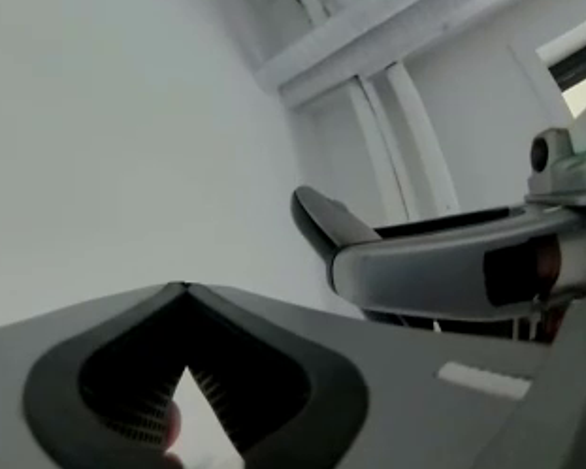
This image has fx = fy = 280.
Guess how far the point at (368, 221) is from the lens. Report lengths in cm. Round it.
approx. 151 cm
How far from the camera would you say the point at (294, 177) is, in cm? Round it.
approx. 124 cm
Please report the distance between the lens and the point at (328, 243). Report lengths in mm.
approx. 164 mm
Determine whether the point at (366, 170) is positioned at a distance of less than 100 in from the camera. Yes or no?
yes
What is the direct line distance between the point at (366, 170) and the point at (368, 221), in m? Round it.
approx. 0.25 m
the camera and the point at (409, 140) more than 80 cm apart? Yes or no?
yes
